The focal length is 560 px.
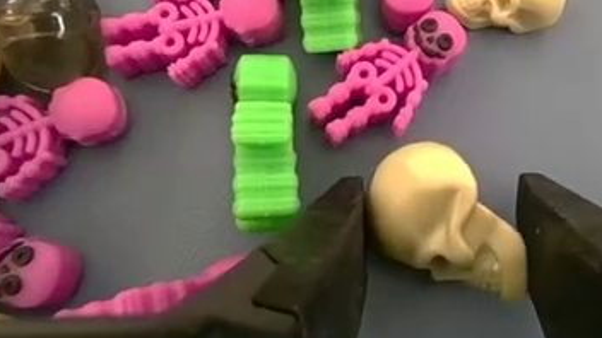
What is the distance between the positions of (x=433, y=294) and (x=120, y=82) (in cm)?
7.5

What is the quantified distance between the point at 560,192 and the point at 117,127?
82mm

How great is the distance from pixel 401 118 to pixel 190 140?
0.137 feet

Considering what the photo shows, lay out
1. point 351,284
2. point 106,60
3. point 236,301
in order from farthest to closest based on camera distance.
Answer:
point 106,60 > point 351,284 > point 236,301

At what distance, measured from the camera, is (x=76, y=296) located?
0.110 meters

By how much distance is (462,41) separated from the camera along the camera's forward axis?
0.345 feet

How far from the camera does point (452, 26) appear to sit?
10.5 cm

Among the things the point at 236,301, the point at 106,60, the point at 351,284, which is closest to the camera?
the point at 236,301

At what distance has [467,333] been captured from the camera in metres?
0.104

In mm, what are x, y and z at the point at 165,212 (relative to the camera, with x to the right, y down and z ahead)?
(-25, 8, 112)

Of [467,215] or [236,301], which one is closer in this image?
[236,301]

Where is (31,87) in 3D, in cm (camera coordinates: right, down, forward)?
(-4.9, -1.5, 10.9)

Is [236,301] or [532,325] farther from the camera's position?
[532,325]

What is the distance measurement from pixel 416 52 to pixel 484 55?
0.060 ft

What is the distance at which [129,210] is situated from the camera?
112 millimetres

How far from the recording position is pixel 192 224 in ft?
0.364

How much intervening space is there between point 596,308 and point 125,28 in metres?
0.095

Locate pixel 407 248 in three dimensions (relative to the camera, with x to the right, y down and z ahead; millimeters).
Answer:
(19, 14, 98)

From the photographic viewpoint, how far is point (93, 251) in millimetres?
111

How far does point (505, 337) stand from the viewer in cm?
10.3

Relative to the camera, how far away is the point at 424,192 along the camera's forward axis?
9.4 centimetres

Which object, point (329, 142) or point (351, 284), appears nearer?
point (351, 284)

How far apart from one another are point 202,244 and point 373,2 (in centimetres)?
6.1
